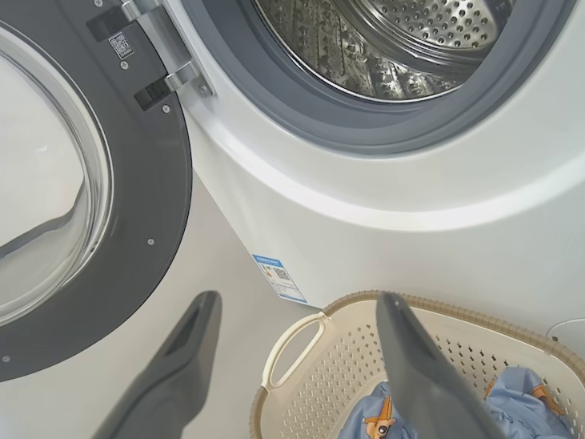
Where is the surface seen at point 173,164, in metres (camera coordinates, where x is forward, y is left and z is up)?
(0.428, 0.130, 0.059)

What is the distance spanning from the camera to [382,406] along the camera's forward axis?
35.9 cm

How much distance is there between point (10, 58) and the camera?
0.319 m

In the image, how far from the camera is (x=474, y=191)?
0.329m

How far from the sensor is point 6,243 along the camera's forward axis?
1.239 feet

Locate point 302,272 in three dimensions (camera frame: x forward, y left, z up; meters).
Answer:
(0.569, -0.013, -0.078)

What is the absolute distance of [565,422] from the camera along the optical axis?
303 mm

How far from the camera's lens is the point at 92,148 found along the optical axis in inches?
14.67

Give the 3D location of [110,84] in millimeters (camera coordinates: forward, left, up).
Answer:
(368, 171, 126)

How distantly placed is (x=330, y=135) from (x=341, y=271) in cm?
19.6

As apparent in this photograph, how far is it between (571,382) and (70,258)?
473 millimetres

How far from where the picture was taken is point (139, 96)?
38.9 centimetres

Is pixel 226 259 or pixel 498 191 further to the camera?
pixel 226 259

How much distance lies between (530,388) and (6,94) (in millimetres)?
516

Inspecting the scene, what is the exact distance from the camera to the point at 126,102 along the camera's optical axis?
0.381 metres

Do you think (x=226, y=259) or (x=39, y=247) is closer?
(x=39, y=247)

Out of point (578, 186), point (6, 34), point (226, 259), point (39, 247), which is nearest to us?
point (578, 186)

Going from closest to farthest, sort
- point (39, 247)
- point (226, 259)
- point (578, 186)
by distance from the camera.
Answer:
point (578, 186) < point (39, 247) < point (226, 259)

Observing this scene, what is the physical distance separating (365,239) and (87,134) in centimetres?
29.4

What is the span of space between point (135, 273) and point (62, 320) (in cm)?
9.0

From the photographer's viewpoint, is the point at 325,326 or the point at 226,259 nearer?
the point at 325,326

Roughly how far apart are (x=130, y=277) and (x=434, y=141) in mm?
345

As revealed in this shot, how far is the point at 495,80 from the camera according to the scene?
0.864ft
